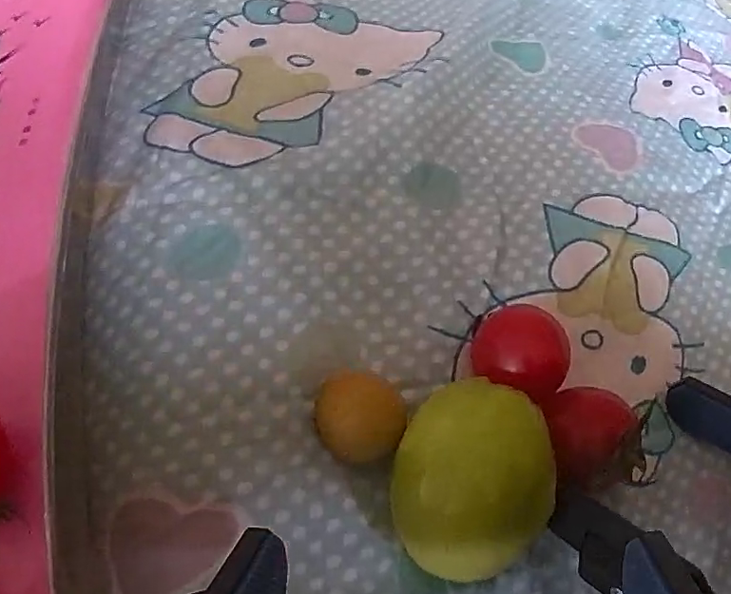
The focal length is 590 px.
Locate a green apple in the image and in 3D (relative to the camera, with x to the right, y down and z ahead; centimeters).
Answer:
(472, 477), at (2.4, 4.1, 12.7)

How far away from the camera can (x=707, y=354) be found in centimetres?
18.6

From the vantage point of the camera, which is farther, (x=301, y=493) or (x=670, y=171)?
(x=670, y=171)

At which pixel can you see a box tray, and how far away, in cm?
(91, 135), 16.3 cm

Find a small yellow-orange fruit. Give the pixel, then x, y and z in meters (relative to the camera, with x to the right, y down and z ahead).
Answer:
[361, 415], at (-0.001, 0.029, 0.142)

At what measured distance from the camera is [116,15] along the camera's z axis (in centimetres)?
18.8

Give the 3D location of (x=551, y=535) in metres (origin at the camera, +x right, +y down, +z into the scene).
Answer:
(0.051, 0.065, 0.146)

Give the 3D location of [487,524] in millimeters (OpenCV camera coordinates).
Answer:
(27, 51, 123)

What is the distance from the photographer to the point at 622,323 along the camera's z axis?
18.8cm

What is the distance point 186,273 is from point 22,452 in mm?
68

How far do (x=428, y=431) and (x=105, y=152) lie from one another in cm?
13.8

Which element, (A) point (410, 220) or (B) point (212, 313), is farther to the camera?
(A) point (410, 220)

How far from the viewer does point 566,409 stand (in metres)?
0.149

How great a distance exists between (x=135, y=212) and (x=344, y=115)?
81mm

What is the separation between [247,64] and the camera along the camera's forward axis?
0.213 m

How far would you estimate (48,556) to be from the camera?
92 millimetres

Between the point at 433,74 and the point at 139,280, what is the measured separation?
14.1 cm

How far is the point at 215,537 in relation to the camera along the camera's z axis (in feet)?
0.435

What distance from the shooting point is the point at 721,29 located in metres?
0.330

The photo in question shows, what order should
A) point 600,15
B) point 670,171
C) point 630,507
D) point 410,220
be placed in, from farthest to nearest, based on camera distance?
1. point 600,15
2. point 670,171
3. point 410,220
4. point 630,507
